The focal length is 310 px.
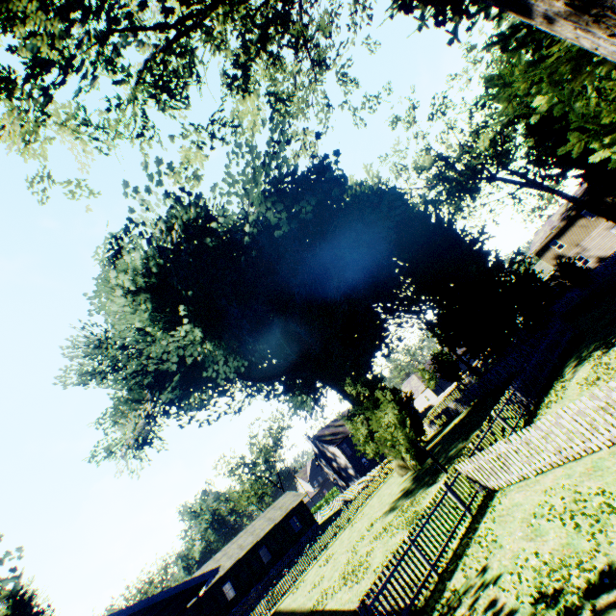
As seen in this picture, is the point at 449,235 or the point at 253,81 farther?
the point at 449,235

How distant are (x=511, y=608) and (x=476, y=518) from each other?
4.66 metres

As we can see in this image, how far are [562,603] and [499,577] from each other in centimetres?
224

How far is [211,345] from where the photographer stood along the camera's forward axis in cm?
2138

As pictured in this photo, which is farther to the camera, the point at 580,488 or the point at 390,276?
the point at 390,276

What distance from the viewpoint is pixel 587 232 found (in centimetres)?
3972

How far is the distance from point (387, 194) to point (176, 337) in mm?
24478

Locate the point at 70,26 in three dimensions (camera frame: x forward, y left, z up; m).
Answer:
(4.59, 3.53, 4.19)

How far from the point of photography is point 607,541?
575cm

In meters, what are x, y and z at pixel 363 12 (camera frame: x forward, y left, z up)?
(10.17, -1.83, 9.77)

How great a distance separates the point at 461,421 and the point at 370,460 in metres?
32.6

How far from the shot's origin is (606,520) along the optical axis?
246 inches

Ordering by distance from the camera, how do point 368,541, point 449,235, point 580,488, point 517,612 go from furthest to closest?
point 449,235 → point 368,541 → point 580,488 → point 517,612

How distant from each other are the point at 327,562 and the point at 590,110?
3321 cm

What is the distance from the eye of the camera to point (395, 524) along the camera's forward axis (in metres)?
17.4

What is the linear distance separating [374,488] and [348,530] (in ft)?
22.4

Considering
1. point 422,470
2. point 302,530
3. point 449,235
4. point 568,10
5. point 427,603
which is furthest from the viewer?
point 302,530

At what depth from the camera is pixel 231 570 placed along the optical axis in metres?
36.1

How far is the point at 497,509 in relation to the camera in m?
9.96

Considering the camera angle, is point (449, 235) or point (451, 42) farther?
point (449, 235)

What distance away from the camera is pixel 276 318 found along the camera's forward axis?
26312 millimetres

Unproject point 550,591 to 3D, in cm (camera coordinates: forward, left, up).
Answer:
(592, -465, -545)

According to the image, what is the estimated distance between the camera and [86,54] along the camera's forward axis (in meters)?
8.70
